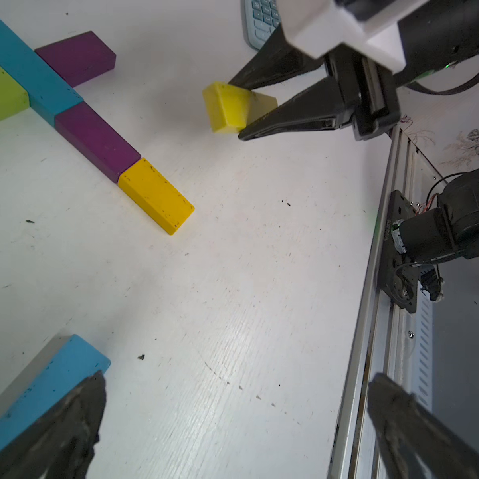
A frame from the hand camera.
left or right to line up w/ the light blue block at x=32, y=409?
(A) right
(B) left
(B) left

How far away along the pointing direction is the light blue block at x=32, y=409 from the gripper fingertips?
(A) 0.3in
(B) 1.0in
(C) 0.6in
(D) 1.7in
(B) 1.0in

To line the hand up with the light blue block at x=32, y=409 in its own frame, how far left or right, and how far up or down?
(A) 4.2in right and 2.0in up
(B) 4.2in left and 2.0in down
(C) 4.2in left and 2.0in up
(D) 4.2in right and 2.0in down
(B) 4.2in left and 2.0in down

